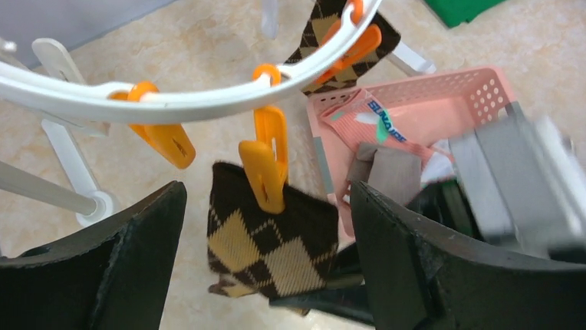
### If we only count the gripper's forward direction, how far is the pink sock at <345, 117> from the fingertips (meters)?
Projected onto the approach axis, the distance from the fingertips to the pink sock at <345, 117> comes to 0.29 m.

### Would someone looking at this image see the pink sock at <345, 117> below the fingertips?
No.

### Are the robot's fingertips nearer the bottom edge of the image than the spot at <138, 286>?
No.

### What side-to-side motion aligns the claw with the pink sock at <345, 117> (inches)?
Lining my fingers up with the pink sock at <345, 117> takes a sideways move of 5 in to the right.

